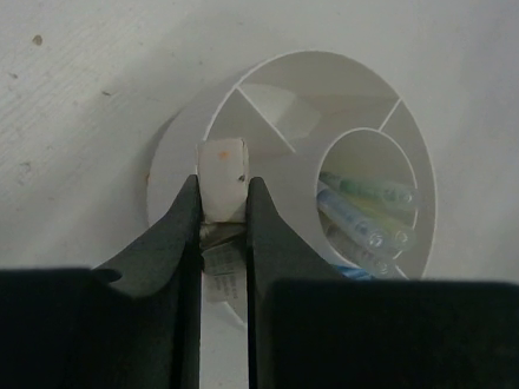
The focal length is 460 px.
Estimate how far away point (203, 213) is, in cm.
12.1
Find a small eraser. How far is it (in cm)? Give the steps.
Pixel: (223, 178)
Opposite edges: (222, 139), (222, 222)
Span in the image = 222 − 139 = 83 px
Physical span ≈ 2.3 cm
Distance from the camera = focal length × physical span / span in the image = 460 × 2.3 / 83 = 12.7 cm
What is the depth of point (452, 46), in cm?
43.3
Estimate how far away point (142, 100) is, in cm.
28.0
